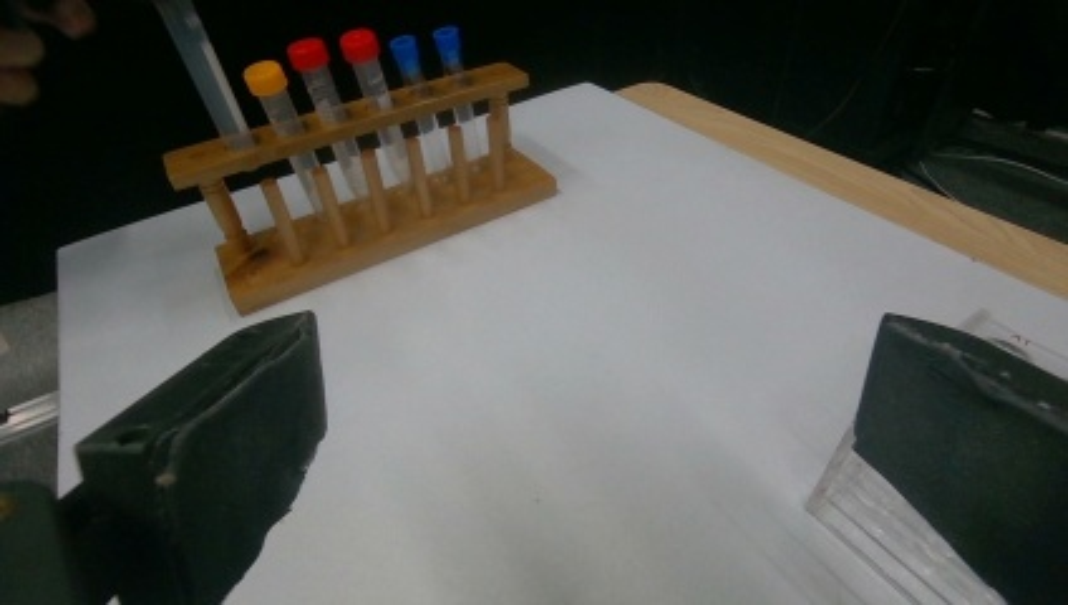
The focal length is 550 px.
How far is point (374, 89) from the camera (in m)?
0.35
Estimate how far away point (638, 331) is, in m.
0.31
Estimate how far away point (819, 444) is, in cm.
25.2
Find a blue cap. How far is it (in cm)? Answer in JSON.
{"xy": [401, 44], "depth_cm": 34.9}
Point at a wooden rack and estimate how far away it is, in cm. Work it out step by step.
Location: (280, 260)
Edges: (220, 229), (510, 142)
Span in pixels = √((510 − 220)² + (229 − 142)²) = 303 px
Real span ≈ 20.4 cm
Distance from the camera = focal length × real span ÷ span in pixels = 550 × 20.4 ÷ 303 = 37.0 cm
